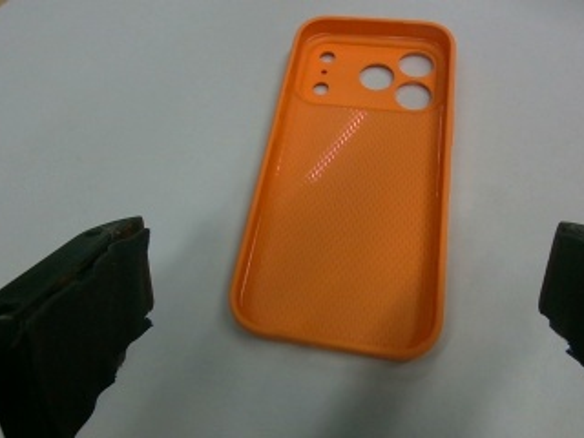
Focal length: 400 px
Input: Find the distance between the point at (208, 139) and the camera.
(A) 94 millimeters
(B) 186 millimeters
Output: B
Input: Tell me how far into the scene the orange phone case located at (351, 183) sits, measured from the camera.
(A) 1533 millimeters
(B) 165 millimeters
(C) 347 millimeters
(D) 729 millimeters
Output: B
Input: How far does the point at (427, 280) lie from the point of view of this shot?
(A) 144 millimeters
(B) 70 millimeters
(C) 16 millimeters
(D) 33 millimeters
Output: A
